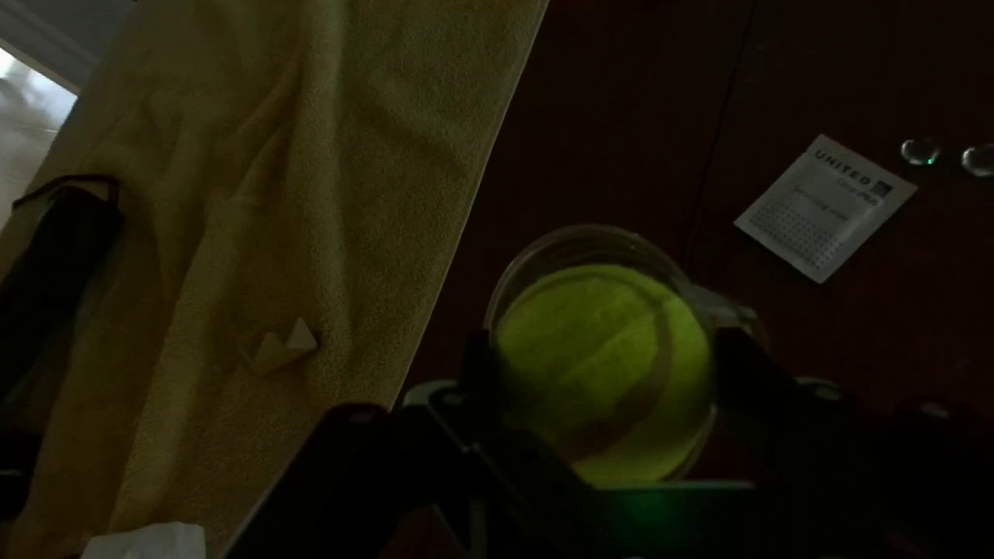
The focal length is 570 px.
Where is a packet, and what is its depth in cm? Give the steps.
Pixel: (827, 208)
Edges: (776, 255), (870, 160)
Span in pixels = sqrt((870 - 776)^2 + (255 - 160)^2) = 134 px
Physical span: about 8.0 cm
Distance from the camera = focal length * physical span / span in pixels = 570 * 8.0 / 134 = 34.0 cm
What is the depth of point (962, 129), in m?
0.333
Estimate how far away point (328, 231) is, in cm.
48.3
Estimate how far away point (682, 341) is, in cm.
14.4
